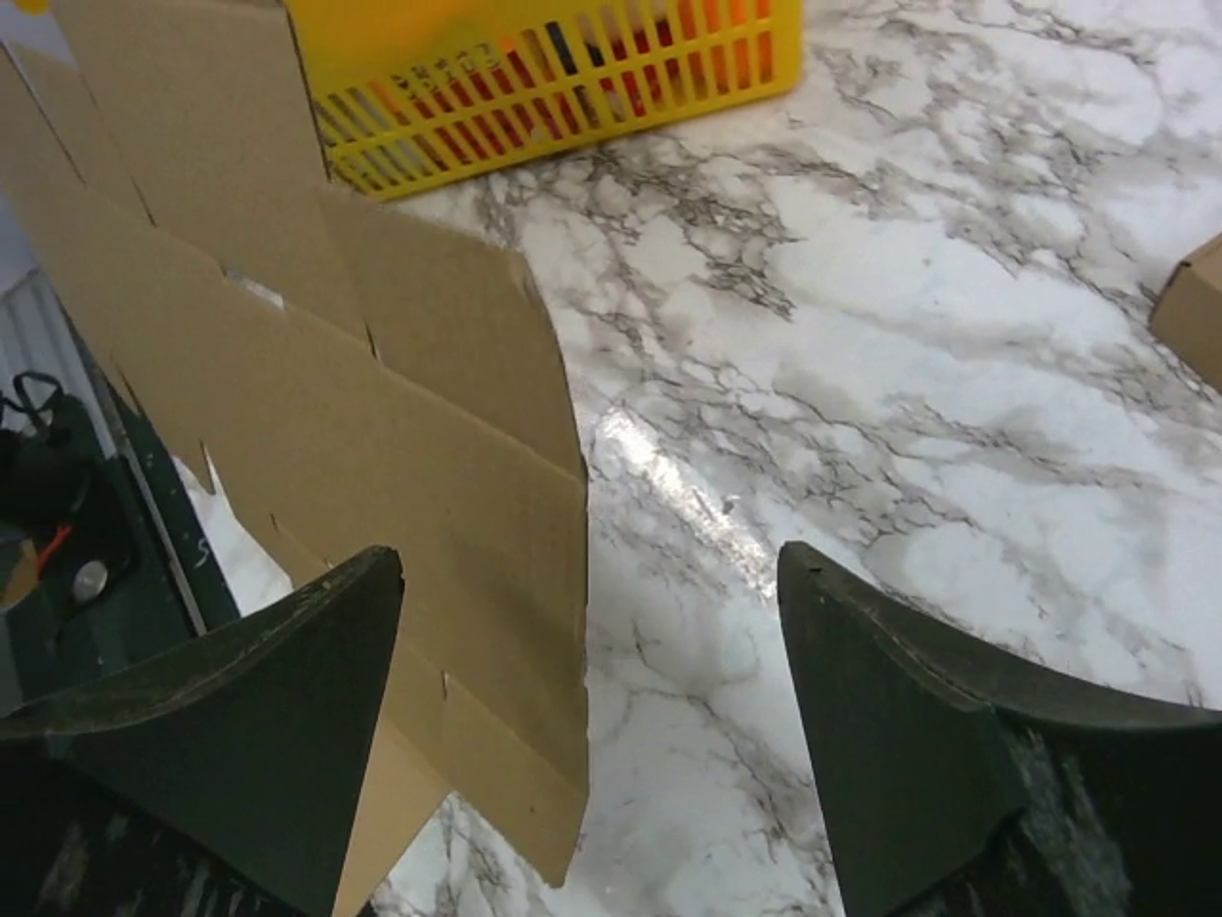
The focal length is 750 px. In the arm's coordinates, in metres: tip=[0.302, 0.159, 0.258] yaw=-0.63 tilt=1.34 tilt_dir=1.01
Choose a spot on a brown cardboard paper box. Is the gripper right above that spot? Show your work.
Brown cardboard paper box: pixel (388, 405)
Spot straight below the gripper: (585, 561)
Error right in the picture ≈ -0.037 m
Error up in the picture ≈ 0.032 m
Picture right, in the arm's axes = (cos(yaw), sin(yaw)) = (cos(-0.63), sin(-0.63)) = (0.808, -0.589)
Picture up, in the arm's axes = (-sin(yaw), cos(yaw)) = (0.589, 0.808)
Move = error right × picture right + error up × picture up = -0.037 × (0.808, -0.589) + 0.032 × (0.589, 0.808) = (-0.011, 0.048) m
New position = tip + move = (0.302, 0.159) + (-0.011, 0.048) = (0.291, 0.207) m
Length of the move = √((-0.011)² + 0.048²) = 0.049 m
Lined up (within 0.02 m)? 0.049 ≥ 0.02, so no
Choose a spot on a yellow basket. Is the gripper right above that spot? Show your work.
Yellow basket: pixel (434, 94)
Spot straight below the gripper: (585, 561)
Error right in the picture ≈ -0.159 m
Error up in the picture ≈ 0.381 m
Picture right, in the arm's axes = (cos(yaw), sin(yaw)) = (cos(-0.63), sin(-0.63)) = (0.808, -0.589)
Picture up, in the arm's axes = (-sin(yaw), cos(yaw)) = (0.589, 0.808)
Move = error right × picture right + error up × picture up = -0.159 × (0.808, -0.589) + 0.381 × (0.589, 0.808) = (0.096, 0.401) m
New position = tip + move = (0.302, 0.159) + (0.096, 0.401) = (0.398, 0.560) m
Length of the move = √(0.096² + 0.401²) = 0.412 m
Lined up (within 0.02 m)? 0.412 ≥ 0.02, so no
